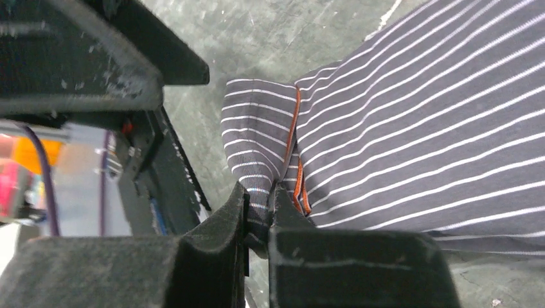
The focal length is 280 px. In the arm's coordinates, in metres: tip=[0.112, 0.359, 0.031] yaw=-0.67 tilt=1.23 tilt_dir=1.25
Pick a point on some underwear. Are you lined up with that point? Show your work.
Underwear: pixel (424, 121)
Spot straight below the gripper: (280, 188)
Error right in the picture ≈ 0.077 m
Error up in the picture ≈ 0.022 m
Picture right, in the arm's axes = (cos(yaw), sin(yaw)) = (cos(-0.67), sin(-0.67)) = (0.784, -0.621)
Picture up, in the arm's axes = (-sin(yaw), cos(yaw)) = (0.621, 0.784)
Move = error right × picture right + error up × picture up = 0.077 × (0.784, -0.621) + 0.022 × (0.621, 0.784) = (0.074, -0.031) m
New position = tip + move = (0.112, 0.359) + (0.074, -0.031) = (0.186, 0.328) m
Distance to move = √(0.074² + (-0.031)²) = 0.080 m
Lined up (within 0.02 m)? 0.080 ≥ 0.02, so no
